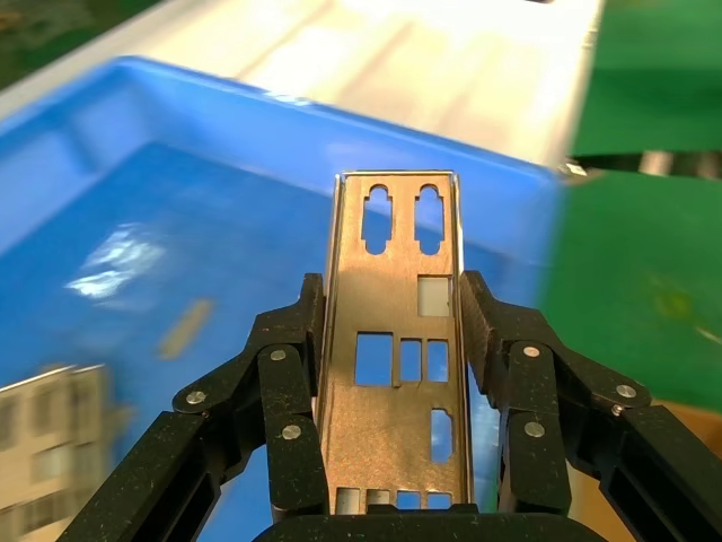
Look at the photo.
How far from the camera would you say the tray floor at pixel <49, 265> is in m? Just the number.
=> 0.333
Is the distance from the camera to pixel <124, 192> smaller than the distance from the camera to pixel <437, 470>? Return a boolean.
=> False
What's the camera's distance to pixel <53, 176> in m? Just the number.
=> 0.356
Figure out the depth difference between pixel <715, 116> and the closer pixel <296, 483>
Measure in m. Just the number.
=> 1.035
